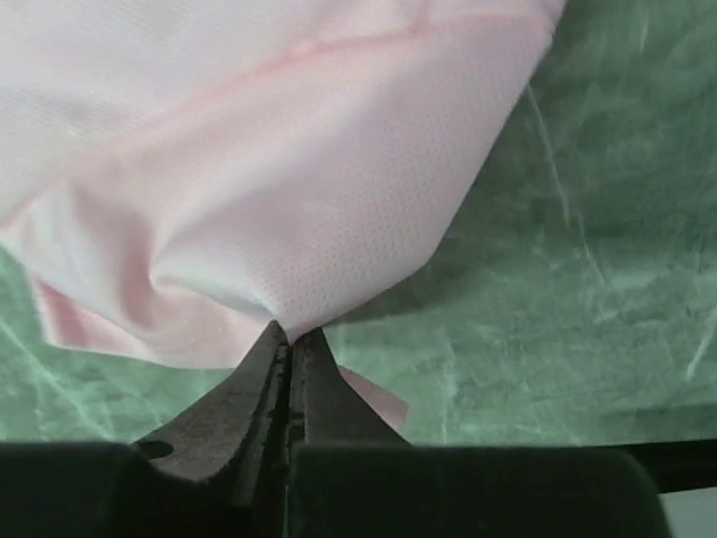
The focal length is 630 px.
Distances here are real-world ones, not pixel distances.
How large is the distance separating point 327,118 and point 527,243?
0.207 feet

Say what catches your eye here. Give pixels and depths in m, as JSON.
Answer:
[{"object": "fabric", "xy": [321, 186], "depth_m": 0.151}]

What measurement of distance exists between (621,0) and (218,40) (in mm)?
95

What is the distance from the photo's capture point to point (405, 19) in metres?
0.14

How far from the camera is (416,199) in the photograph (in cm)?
14.6

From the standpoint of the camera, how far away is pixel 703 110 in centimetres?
14.4

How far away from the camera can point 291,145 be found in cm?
15.6

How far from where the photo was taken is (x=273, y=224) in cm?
15.5

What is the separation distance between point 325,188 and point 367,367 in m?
0.07

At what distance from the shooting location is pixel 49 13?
0.536 ft

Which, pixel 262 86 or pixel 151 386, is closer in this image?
pixel 262 86

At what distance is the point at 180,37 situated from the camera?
0.523 feet

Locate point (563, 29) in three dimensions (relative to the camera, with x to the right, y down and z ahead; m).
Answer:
(0.046, -0.054, 0.141)

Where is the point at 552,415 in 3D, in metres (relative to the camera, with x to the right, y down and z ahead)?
(0.060, 0.045, 0.197)

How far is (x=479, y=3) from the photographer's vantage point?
137 millimetres

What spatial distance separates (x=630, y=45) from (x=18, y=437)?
0.28m

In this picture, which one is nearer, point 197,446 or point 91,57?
point 197,446
